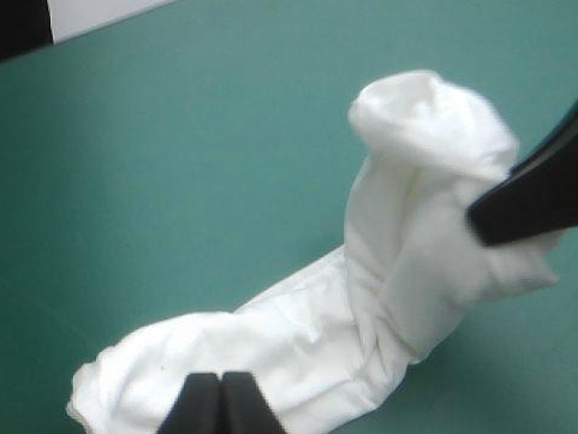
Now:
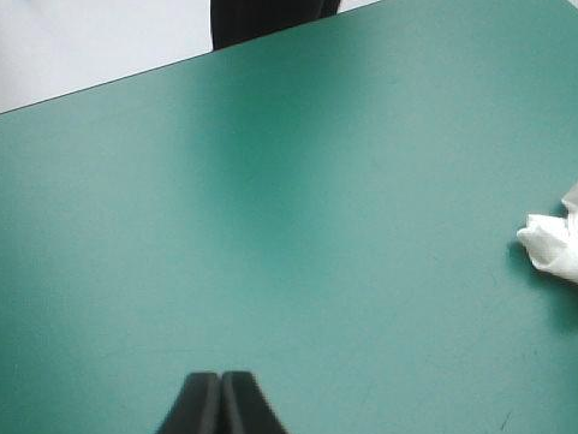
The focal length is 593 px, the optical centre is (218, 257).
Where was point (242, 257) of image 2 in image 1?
[290, 232]
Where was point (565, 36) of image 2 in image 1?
out of view
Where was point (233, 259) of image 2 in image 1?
[281, 234]
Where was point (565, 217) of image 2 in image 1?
out of view
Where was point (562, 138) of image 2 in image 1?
out of view
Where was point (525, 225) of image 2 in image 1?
out of view
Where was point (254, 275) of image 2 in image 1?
[304, 254]
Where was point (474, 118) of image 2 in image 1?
[574, 54]
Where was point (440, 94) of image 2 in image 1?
[533, 23]
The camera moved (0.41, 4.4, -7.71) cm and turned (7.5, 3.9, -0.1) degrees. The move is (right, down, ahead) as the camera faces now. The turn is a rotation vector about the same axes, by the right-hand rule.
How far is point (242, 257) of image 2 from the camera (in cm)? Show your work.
Same point in image 1: (290, 232)
Lens distortion: small
Corrected for the turn = (290, 232) rotated by (-7.5, -3.9, 0.1) degrees = (249, 310)
Parallax in y = 310 - 257 = 53 px
Pixels from centre = 310 - 257 = 53 px
Depth = (focal length * move down - pixels from centre * move ahead) / parallax = (593 * 4.4 - 53 * (-7.71)) / 53 = (2609.2 - (-408.63)) / 53 = 3017.83 / 53 = 56.9 cm
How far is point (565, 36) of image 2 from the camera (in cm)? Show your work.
Same point in image 1: out of view, so can't triangulate
Depth by eye ~ 75.6 cm
